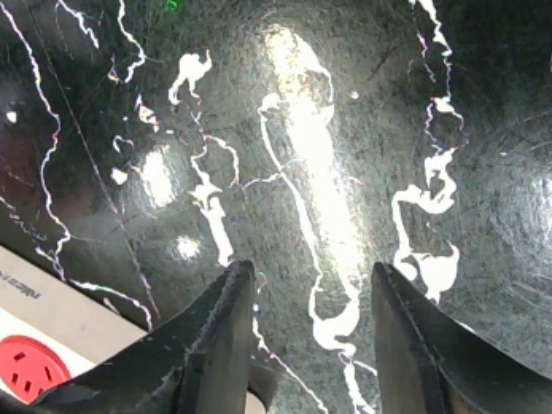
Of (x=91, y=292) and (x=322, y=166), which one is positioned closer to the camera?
(x=322, y=166)

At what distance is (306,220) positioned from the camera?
8.81 inches

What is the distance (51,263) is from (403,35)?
7.07 inches

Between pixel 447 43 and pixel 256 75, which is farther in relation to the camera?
pixel 256 75

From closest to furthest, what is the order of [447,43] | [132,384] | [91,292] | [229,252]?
[132,384], [447,43], [229,252], [91,292]

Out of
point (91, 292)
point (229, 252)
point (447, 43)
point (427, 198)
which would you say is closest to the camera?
point (447, 43)

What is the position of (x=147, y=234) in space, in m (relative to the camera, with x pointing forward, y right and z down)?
(0.251, -0.051, 0.011)

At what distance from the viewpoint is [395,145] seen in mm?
200

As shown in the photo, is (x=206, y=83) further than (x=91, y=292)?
No

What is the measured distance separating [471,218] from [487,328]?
0.144 feet

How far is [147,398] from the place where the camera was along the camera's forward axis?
2.86 inches

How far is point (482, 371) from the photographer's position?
0.266 feet

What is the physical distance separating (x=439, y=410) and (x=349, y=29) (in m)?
0.142

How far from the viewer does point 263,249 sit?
0.235 m

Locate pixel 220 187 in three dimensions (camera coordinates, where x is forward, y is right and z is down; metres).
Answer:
(0.230, -0.020, -0.007)

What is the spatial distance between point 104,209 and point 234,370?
5.95 inches

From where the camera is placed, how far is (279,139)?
0.213m

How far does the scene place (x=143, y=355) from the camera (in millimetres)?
92

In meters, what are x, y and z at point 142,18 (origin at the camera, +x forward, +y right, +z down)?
(0.211, -0.045, -0.063)

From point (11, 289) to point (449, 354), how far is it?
8.73 inches

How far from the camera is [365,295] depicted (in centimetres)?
22.9

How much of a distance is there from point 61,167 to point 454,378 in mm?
206

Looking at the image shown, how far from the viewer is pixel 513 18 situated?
172 millimetres
